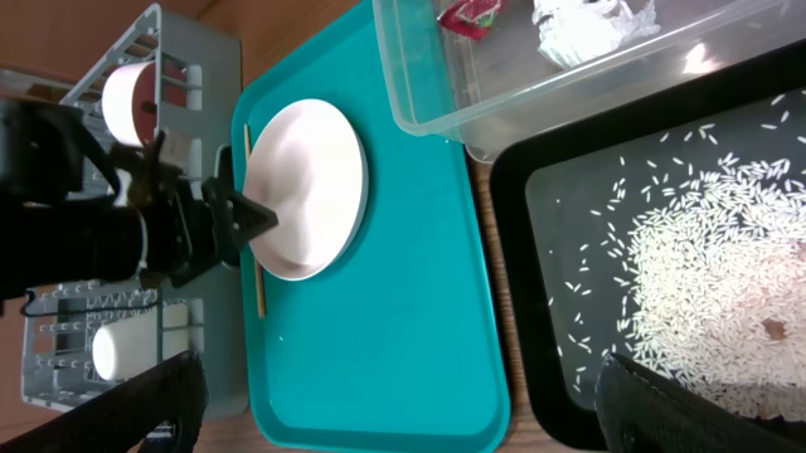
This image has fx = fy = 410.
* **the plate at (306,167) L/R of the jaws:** left
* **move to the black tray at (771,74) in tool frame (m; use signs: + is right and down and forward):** (0.185, -0.055, 0.146)
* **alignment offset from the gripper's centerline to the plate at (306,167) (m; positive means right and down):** (-0.101, 0.055)
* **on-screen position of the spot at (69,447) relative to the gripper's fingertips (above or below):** below
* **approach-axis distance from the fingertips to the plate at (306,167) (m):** 0.349
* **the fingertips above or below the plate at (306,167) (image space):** below
